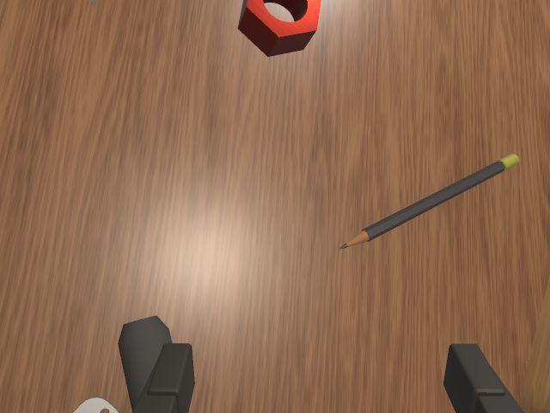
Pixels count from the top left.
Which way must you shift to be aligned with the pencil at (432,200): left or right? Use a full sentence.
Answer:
To bring the tool in line with the pencil at (432,200), nudge it right.
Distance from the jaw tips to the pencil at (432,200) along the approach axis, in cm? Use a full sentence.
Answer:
To be level with the pencil at (432,200), the gripper must still advance 15.5 cm.
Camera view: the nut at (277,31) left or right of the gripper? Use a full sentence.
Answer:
Relative to the end effector, the nut at (277,31) falls on the left.
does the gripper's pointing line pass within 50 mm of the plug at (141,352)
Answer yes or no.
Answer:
no
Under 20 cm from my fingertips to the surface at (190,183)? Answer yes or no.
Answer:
yes
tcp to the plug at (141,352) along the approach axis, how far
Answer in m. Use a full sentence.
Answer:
Along the gripper's pointing direction, the plug at (141,352) lies ahead of the fingertips by 0.063 m.
